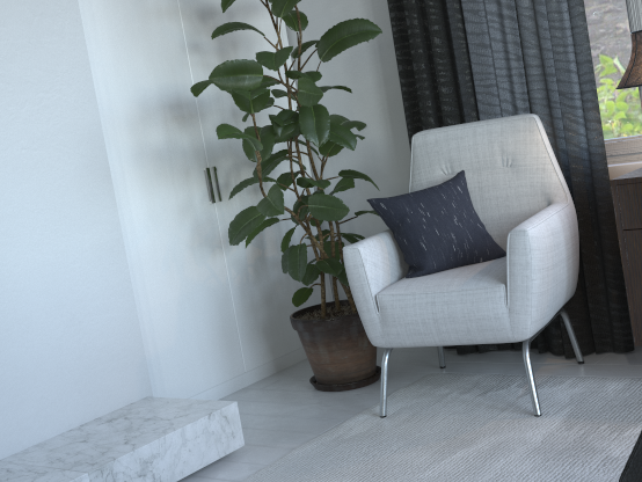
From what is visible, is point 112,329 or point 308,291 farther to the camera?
point 308,291

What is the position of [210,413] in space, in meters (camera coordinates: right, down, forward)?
(-0.32, 0.49, 2.94)

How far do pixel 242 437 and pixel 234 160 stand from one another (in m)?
1.18

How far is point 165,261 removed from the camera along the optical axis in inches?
138

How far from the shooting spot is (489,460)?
263 centimetres

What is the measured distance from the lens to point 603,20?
340cm

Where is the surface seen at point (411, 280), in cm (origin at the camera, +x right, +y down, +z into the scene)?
(27, 12, 313)

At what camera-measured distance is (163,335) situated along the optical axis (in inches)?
137

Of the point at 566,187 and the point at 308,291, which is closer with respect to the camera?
the point at 566,187

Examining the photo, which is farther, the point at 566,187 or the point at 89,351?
the point at 566,187

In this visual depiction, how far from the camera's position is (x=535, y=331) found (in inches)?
116

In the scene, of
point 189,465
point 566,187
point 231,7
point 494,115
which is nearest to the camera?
point 189,465

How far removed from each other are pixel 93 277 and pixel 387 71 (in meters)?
1.44

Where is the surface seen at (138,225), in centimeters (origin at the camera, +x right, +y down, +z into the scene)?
(-61, -5, 341)

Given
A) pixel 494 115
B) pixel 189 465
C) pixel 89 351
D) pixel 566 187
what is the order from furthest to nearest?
pixel 494 115
pixel 566 187
pixel 89 351
pixel 189 465

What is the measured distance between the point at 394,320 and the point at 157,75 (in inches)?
47.7

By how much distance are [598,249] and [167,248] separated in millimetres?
1430

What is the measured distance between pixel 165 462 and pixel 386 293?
32.3 inches

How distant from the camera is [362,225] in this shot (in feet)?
13.4

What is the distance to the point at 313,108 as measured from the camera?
10.9 feet

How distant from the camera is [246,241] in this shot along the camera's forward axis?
3530 millimetres

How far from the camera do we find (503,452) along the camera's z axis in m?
2.67

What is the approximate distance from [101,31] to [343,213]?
3.27 ft
